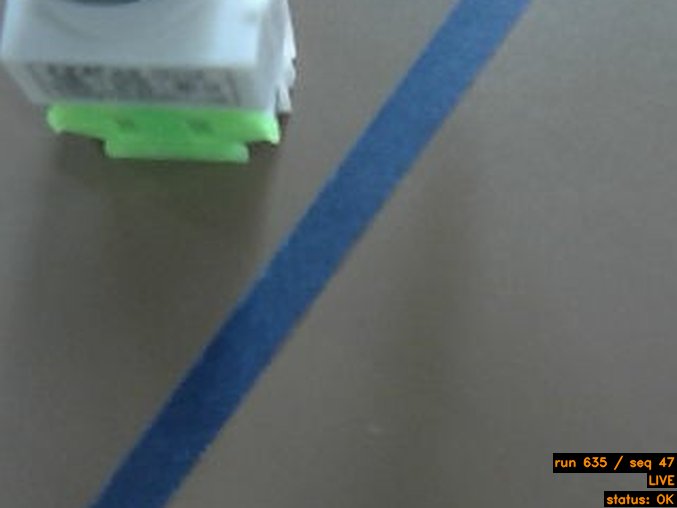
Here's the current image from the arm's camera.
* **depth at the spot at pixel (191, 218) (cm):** 16.1
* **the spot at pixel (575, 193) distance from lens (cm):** 15.8
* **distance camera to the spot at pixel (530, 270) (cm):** 15.5
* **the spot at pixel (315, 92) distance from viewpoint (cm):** 16.6
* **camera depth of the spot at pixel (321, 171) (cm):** 16.2
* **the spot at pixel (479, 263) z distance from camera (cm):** 15.6
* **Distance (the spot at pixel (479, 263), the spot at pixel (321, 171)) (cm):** 2.9
